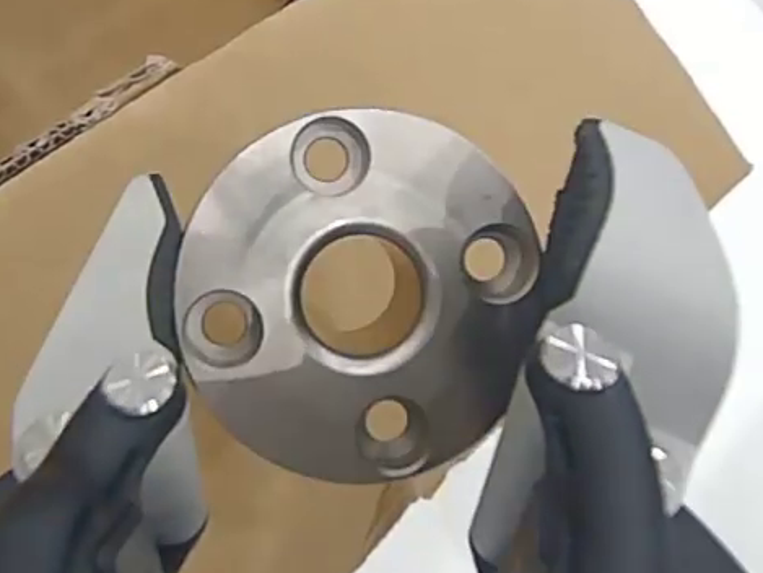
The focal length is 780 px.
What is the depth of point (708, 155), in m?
0.234
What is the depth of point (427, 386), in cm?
10.7
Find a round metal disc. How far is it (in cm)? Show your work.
Pixel: (322, 404)
Edge pixels: (357, 109), (357, 482)
Apparent span = 482 − 109 = 373 px
Physical span ≈ 5.2 cm
Depth = focal length × physical span / apparent span = 780 × 5.2 / 373 = 10.9 cm
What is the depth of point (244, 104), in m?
0.196
